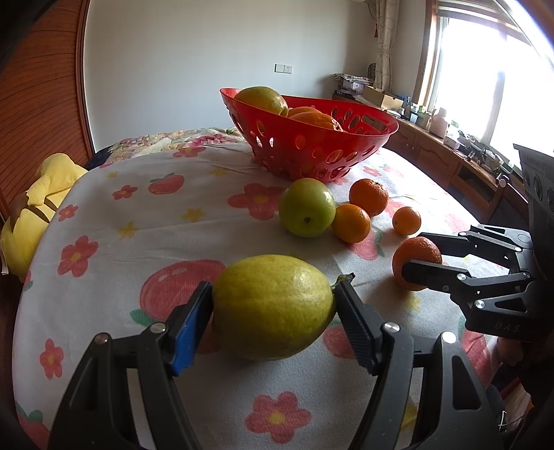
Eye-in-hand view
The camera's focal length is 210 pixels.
Estimate the distance from the camera to pixel (154, 92). Answer in a sentence.
Answer: I'd say 138.6 cm.
What is the depth value of pixel (343, 78)? Answer in a sentence.
Answer: I'd say 167.1 cm.
Which is further off, pixel (191, 170) or pixel (247, 311)? Answer in a sentence.
Answer: It would be pixel (191, 170).
